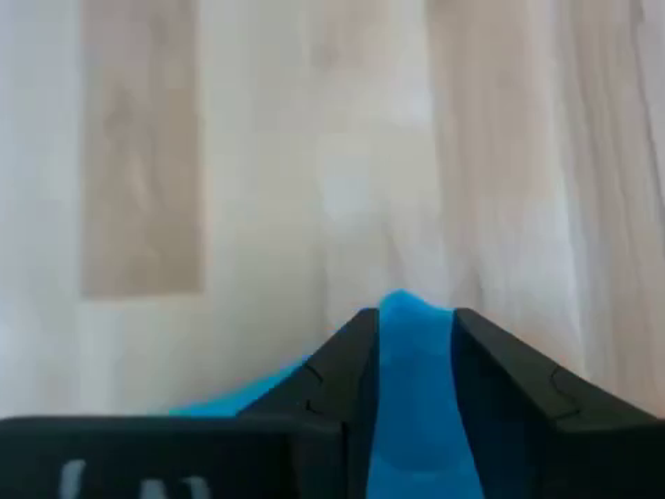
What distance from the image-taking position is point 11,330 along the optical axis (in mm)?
174

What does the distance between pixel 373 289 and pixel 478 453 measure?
0.258 ft

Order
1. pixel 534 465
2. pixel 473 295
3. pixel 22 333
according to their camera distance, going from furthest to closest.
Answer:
pixel 22 333 → pixel 473 295 → pixel 534 465

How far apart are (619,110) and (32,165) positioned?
22.0 centimetres

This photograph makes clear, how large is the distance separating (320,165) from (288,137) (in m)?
0.016

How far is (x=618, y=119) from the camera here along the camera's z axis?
152 mm

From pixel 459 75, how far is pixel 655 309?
0.107 m

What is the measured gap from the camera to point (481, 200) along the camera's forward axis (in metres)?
0.155

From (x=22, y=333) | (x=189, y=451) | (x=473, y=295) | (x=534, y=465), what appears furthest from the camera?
(x=22, y=333)

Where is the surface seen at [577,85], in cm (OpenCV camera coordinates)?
(8.9, -6.0, 15.6)

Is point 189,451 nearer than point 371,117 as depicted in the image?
Yes

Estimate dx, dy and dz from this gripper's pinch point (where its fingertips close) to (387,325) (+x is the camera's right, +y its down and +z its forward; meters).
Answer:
(-0.003, 0.005, 0.036)

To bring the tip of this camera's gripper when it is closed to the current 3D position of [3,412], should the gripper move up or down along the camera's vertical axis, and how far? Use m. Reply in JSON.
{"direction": "down", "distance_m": 0.039}

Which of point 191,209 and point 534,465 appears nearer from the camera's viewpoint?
point 534,465

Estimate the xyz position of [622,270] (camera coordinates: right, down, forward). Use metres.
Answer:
(0.100, 0.007, 0.145)

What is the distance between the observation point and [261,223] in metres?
0.166

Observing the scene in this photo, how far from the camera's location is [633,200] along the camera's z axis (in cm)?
14.7

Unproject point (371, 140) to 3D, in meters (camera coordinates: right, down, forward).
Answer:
(0.015, -0.040, 0.164)

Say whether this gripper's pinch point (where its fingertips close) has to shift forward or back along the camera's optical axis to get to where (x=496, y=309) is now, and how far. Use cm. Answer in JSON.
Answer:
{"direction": "forward", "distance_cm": 4.2}

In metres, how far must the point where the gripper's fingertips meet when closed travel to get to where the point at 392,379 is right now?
0.036

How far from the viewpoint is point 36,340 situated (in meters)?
0.172

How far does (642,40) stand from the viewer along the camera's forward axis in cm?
15.4

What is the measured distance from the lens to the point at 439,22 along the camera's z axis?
16.6cm

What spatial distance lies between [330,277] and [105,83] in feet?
0.382

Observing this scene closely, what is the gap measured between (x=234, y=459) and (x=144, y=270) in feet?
0.485

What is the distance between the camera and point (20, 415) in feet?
0.572

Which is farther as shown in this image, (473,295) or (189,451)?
(473,295)
